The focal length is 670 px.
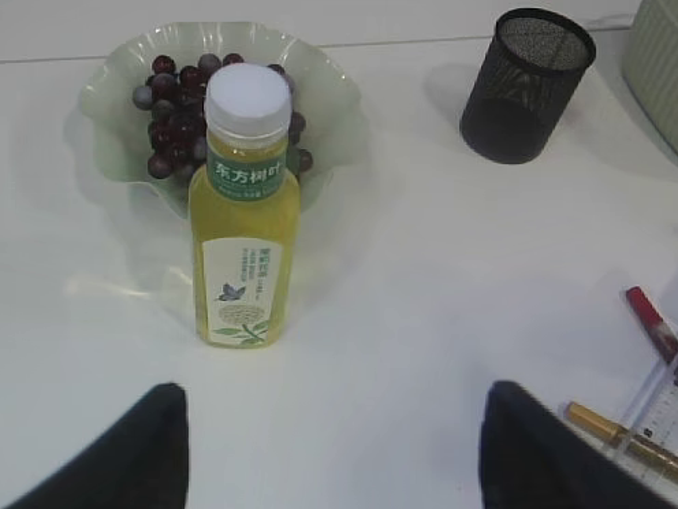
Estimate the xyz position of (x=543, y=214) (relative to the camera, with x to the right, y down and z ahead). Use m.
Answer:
(0.173, -0.034, 0.574)

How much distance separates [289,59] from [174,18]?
15.7 centimetres

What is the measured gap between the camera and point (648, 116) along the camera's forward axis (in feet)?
2.20

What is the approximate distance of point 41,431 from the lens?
1.341 ft

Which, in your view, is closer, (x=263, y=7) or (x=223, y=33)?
(x=223, y=33)

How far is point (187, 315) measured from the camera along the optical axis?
1.539ft

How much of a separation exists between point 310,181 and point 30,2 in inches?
13.81

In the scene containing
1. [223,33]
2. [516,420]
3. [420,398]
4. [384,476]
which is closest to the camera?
[516,420]

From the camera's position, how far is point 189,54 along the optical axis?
567mm

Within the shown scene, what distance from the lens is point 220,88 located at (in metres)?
0.31

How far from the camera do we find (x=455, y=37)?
0.71 metres

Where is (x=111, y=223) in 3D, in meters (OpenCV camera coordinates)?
(-0.172, -0.023, 0.505)

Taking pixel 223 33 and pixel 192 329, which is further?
pixel 223 33

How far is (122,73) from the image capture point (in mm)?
534

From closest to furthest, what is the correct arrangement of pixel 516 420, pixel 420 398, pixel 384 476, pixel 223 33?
1. pixel 516 420
2. pixel 384 476
3. pixel 420 398
4. pixel 223 33

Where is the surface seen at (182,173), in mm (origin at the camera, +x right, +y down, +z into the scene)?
(-115, -60, 491)

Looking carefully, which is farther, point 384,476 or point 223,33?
point 223,33

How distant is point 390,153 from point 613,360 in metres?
0.25

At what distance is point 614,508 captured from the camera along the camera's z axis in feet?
0.26

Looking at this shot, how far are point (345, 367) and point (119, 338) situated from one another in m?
0.15

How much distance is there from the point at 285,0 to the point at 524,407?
0.67 metres

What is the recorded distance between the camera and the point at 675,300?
21.19 inches

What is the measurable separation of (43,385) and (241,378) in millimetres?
124
